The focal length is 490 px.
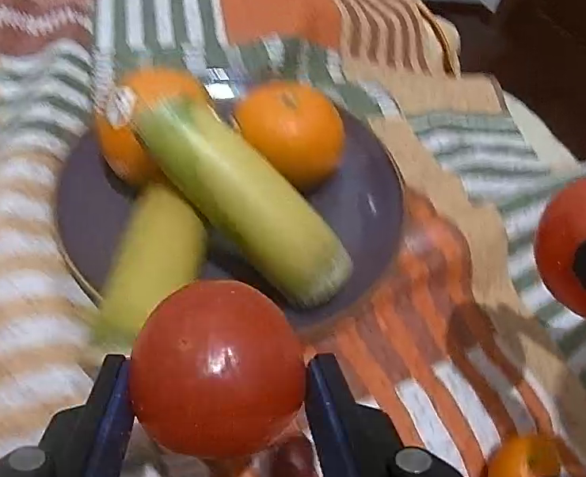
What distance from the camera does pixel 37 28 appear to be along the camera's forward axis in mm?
312

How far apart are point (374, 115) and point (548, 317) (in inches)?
7.05

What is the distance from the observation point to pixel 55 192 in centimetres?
23.3

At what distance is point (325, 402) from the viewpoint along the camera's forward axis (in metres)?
0.098

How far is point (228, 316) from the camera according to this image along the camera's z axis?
11.0cm

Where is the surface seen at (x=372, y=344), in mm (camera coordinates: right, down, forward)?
(38, 50, 226)

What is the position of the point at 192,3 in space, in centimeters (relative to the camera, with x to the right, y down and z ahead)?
(-7.9, -19.8, 37.0)

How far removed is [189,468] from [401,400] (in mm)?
98

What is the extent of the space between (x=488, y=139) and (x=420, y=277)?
0.548 ft

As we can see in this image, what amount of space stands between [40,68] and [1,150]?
0.086m

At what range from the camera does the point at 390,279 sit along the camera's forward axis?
9.59 inches

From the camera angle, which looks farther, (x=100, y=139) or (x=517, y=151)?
(x=517, y=151)

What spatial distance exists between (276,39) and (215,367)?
0.325m

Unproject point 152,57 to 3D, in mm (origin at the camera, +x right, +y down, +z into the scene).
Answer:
(-103, -138, 339)

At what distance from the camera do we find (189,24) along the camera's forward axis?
36.0 cm

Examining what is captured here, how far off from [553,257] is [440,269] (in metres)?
0.097

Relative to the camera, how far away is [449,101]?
1.202ft

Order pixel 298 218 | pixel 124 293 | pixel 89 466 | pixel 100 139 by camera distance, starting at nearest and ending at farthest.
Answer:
pixel 89 466
pixel 124 293
pixel 298 218
pixel 100 139

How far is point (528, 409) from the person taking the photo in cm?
21.2

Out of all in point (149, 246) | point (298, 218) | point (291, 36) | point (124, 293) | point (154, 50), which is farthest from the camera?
point (291, 36)

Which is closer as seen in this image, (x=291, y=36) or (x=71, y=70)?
(x=71, y=70)

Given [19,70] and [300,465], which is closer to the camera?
[300,465]

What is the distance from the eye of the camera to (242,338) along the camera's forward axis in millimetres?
108
